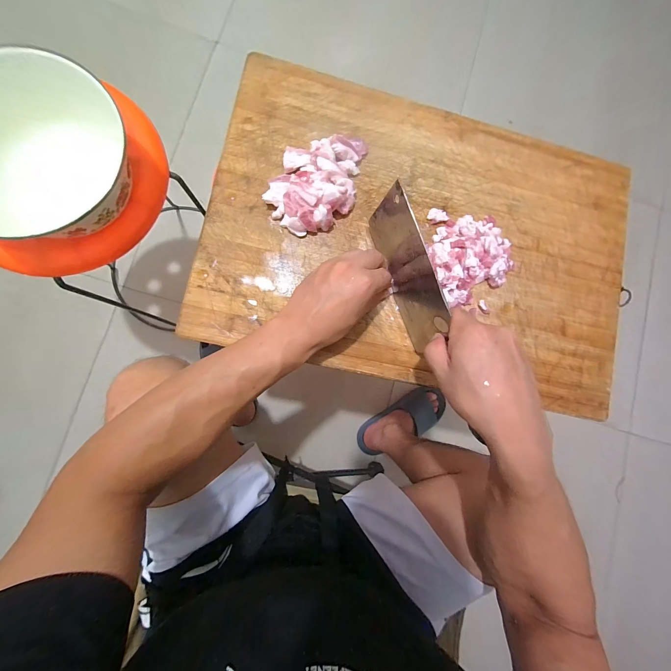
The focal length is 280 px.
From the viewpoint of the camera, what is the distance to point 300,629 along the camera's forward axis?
0.323 meters

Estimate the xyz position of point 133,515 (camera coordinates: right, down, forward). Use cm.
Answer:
(-16.0, 14.3, 22.5)

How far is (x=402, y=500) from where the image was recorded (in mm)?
441

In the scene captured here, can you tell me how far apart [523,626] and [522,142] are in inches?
23.04

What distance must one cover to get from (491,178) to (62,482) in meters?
0.590

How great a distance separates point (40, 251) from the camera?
1.142ft

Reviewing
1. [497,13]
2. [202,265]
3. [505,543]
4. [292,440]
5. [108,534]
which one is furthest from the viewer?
[497,13]

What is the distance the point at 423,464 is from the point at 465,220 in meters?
0.411

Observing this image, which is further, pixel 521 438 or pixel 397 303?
pixel 397 303

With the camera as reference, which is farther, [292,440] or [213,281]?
[292,440]

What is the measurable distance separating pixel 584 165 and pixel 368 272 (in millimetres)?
413

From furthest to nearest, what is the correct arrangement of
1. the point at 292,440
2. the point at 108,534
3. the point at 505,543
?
the point at 292,440 → the point at 505,543 → the point at 108,534

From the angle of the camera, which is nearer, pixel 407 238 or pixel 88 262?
pixel 407 238

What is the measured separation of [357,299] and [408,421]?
541mm

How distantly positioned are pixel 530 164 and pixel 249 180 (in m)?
0.403

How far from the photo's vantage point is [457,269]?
369mm

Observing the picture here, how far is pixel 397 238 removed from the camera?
0.322 meters

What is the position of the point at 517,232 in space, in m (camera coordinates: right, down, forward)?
(0.261, -0.147, 0.407)

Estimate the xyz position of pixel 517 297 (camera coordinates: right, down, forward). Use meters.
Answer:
(0.255, -0.053, 0.397)

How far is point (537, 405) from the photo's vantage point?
24.0cm

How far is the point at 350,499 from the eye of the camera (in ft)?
1.667

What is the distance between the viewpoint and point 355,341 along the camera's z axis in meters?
0.363

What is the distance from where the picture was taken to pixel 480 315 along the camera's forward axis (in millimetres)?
386
